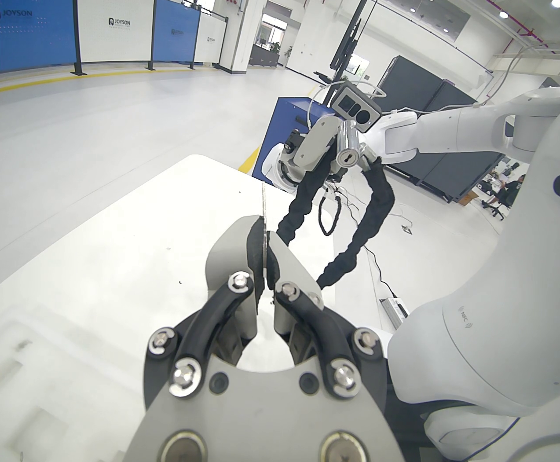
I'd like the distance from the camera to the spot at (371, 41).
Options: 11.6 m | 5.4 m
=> 5.4 m
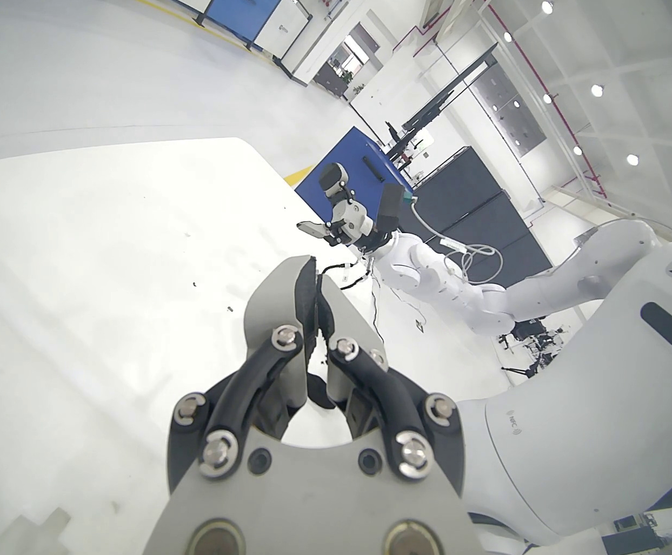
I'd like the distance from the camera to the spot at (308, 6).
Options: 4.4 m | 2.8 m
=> 4.4 m
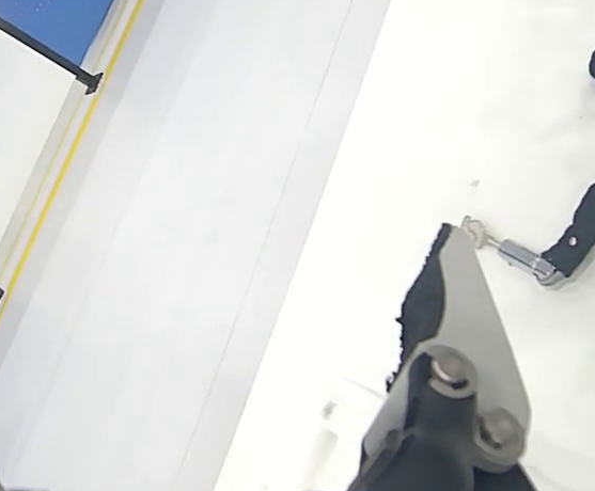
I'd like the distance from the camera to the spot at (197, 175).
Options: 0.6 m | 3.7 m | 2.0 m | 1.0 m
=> 2.0 m
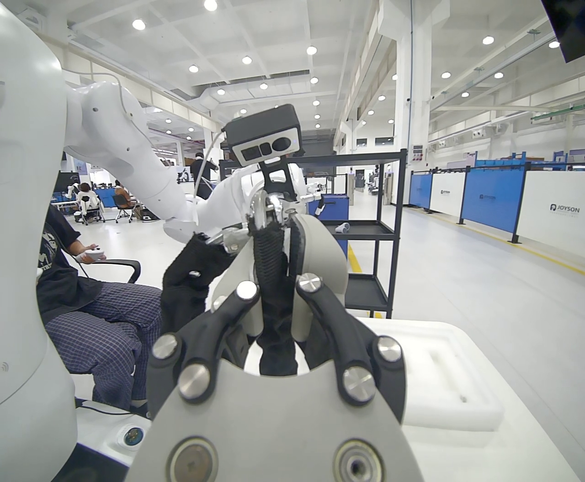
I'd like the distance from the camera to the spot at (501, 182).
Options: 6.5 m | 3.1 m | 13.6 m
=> 3.1 m
